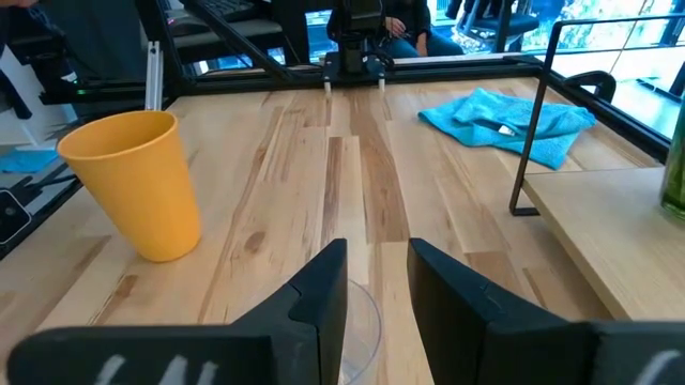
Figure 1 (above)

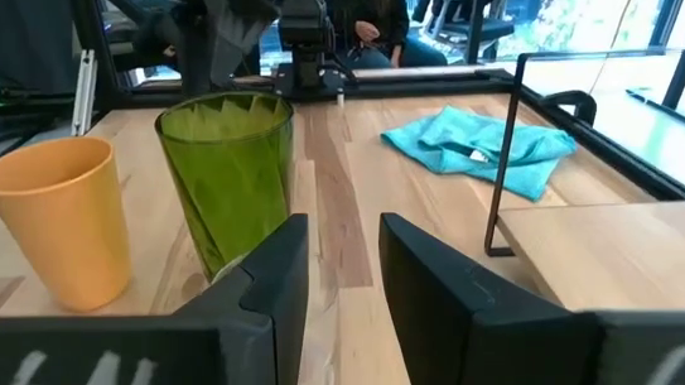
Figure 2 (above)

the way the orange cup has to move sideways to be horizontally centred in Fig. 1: right.
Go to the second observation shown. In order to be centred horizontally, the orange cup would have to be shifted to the right.
